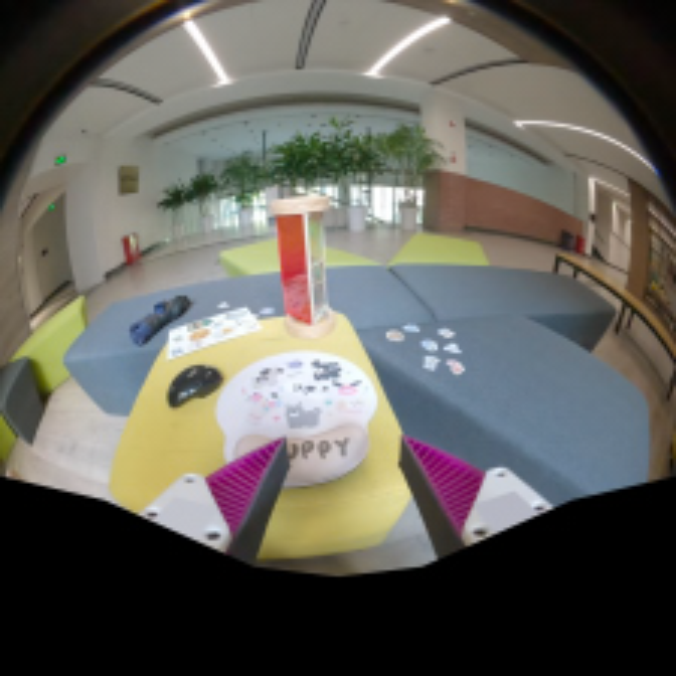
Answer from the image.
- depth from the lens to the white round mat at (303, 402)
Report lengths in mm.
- About 346mm
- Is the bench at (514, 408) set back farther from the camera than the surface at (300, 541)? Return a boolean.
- True
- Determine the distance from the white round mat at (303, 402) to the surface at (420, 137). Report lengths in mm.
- About 4560mm
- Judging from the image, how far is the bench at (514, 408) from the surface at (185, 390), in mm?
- About 538mm
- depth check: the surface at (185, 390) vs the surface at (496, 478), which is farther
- The surface at (185, 390)
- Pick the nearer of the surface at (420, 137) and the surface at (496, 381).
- The surface at (496, 381)
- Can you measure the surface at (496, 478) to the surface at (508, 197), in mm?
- About 6174mm
